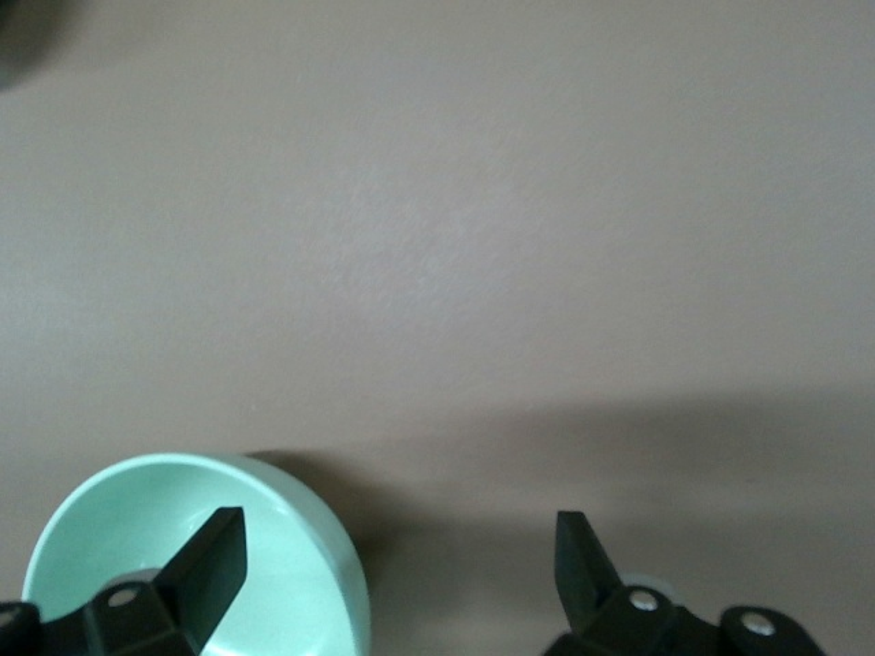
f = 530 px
Estimate how much forward motion is left before the fingertips draw level with the green bowl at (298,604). (in inches)
Answer:
2.3 in
How far should the hand move laterally to line up with the green bowl? (in inches)
Answer:
2.0 in to the left
I want to point straight at the green bowl. In my camera view, up or down?
Answer:
Down
